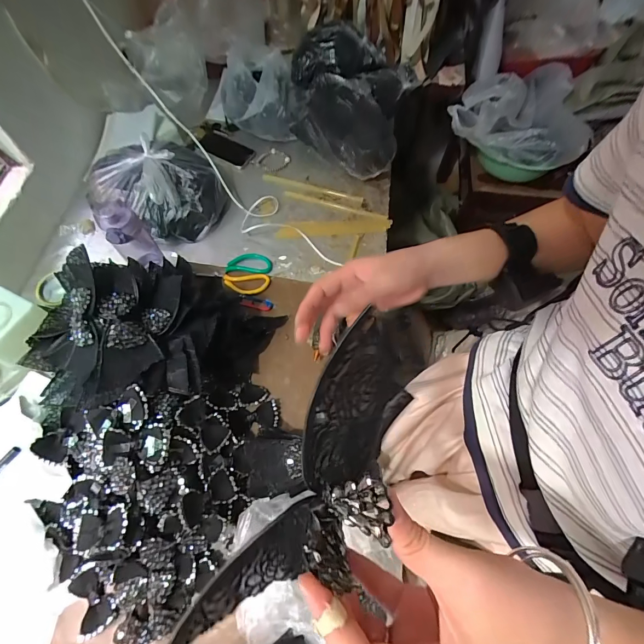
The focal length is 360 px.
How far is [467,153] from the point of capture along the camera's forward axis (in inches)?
51.15

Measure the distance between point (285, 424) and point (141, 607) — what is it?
1.104ft

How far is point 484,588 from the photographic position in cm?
16.8

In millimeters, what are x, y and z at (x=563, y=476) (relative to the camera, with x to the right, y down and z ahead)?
(206, 132, 303)

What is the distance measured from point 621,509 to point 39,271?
41.68 inches

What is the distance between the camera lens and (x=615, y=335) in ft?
0.793

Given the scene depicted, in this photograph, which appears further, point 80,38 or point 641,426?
point 80,38

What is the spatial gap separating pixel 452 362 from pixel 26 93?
1113mm

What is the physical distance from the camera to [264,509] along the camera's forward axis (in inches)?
22.02

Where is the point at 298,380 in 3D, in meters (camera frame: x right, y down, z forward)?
(-0.048, 0.121, 0.727)

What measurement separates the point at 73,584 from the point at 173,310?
443 mm

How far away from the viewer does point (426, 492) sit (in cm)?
51.2

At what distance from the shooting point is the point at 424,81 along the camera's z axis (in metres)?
0.986

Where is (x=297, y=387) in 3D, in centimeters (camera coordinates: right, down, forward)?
(-4.9, 13.2, 71.7)

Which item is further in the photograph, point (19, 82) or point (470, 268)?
point (19, 82)

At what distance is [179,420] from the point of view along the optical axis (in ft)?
1.837

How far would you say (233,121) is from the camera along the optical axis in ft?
3.220

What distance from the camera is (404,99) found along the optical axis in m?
0.975

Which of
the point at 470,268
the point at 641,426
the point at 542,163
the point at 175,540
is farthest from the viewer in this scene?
the point at 542,163

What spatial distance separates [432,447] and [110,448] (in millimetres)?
464

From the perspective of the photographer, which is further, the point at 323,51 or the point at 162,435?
the point at 323,51

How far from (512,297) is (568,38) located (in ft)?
4.257

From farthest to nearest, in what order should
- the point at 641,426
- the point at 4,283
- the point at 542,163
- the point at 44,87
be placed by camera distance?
the point at 542,163
the point at 44,87
the point at 4,283
the point at 641,426
